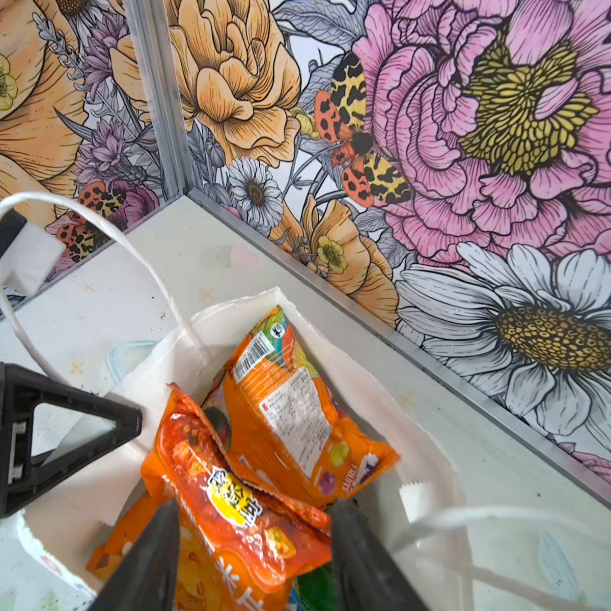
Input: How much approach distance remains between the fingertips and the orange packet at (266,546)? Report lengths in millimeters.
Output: 56
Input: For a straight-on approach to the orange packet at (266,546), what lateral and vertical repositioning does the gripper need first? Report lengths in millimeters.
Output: right by 8, down by 101
